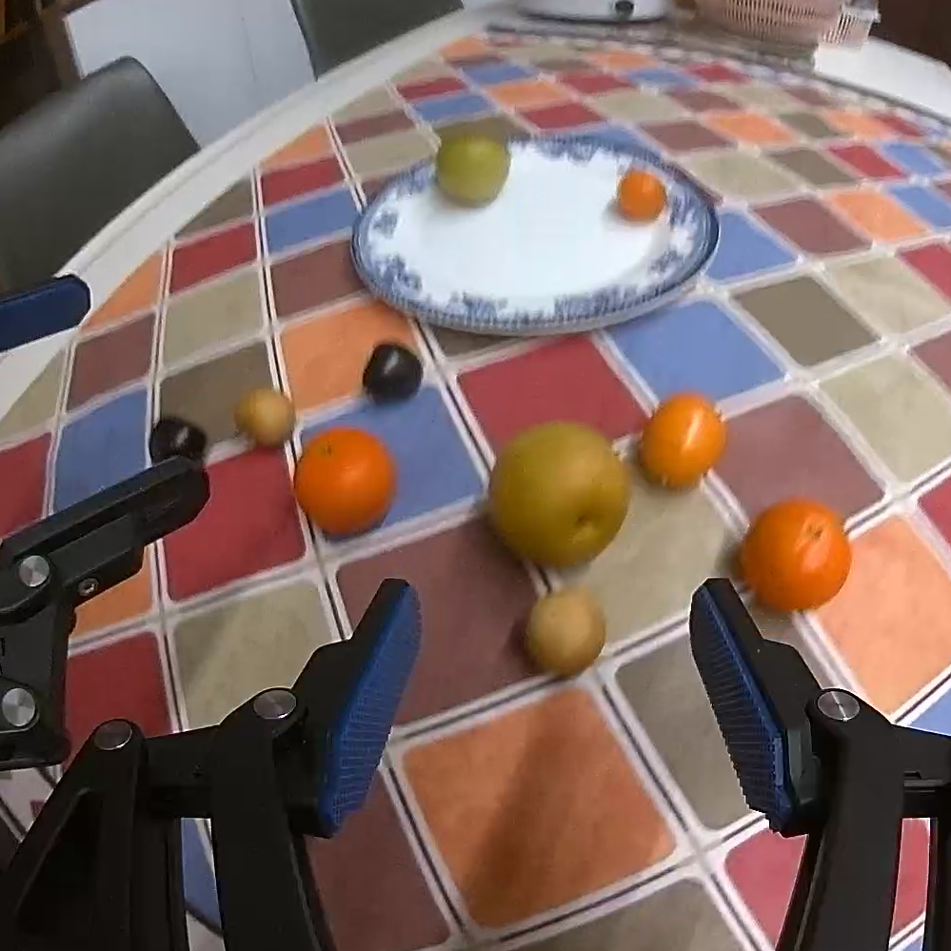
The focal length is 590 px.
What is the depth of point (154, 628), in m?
0.188
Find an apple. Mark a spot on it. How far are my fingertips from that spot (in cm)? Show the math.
Where the fingertips would meet: at (559, 595), depth: about 12.9 cm
Apple: at (559, 492), depth: about 18.1 cm
Forward = object depth - fingertip depth = 18.1 - 12.9 = 5.2 cm
Right of the fingertips: about 0.0 cm
Down from the fingertips: about -1.8 cm
Total distance = sqrt(forward^2 + right^2 + down^2) = sqrt(5.2^2 + 0.0^2 + (-1.8)^2) = 5.5 cm
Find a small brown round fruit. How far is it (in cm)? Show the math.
Pixel: (564, 630)
Opposite edges: (525, 632), (604, 632)
Size in pixels = 604 - 525 = 79 px
Actual size: about 2.5 cm
Distance = focal length * actual size / size in pixels = 590 * 2.5 / 79 = 18.7 cm
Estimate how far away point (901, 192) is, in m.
0.400
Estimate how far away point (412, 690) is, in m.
0.181
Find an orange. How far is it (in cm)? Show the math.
Pixel: (343, 480)
Opposite edges: (345, 427), (345, 534)
Size in pixels = 534 - 427 = 107 px
Actual size: about 3.9 cm
Distance = focal length * actual size / size in pixels = 590 * 3.9 / 107 = 21.5 cm
